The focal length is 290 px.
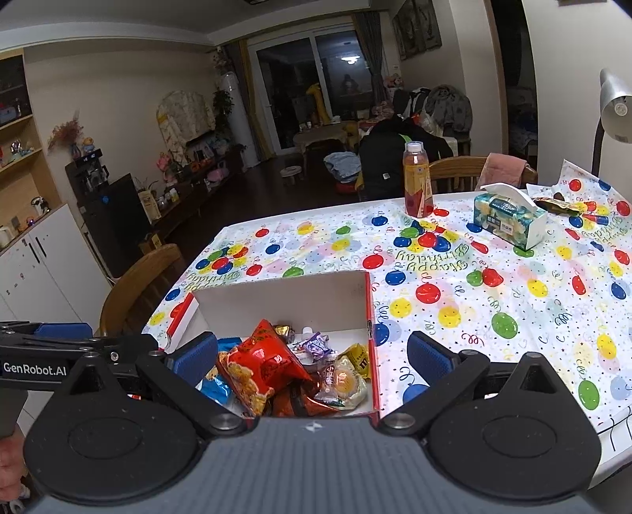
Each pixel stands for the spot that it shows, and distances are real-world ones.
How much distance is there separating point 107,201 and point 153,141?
4.523ft

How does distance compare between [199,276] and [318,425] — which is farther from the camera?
[199,276]

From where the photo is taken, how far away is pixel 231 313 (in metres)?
0.462

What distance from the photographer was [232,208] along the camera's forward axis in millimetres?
3265

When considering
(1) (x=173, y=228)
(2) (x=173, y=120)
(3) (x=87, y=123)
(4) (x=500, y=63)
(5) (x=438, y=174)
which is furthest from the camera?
(2) (x=173, y=120)

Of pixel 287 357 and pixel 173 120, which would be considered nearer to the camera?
pixel 287 357

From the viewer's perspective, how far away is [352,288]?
1.350ft

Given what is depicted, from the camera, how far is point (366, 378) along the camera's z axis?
367mm

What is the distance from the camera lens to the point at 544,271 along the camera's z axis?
433mm

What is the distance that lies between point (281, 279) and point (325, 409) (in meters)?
0.193

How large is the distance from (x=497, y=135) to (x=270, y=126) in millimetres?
3991

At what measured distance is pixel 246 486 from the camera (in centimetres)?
3.8

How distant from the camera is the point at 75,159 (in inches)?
70.22

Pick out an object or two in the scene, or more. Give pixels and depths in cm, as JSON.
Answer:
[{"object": "purple candy", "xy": [314, 347], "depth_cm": 35.4}, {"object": "red-sided cardboard box", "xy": [276, 301], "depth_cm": 43.9}, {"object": "orange drink bottle", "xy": [417, 182], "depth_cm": 65.0}, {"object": "tissue box", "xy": [509, 218], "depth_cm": 50.6}]

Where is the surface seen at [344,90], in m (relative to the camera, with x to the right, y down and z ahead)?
(0.538, -2.928, 4.374)

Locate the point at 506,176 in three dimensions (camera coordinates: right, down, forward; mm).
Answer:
(703, -315, 869)

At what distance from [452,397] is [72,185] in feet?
9.346

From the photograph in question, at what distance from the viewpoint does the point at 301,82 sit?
437.8cm
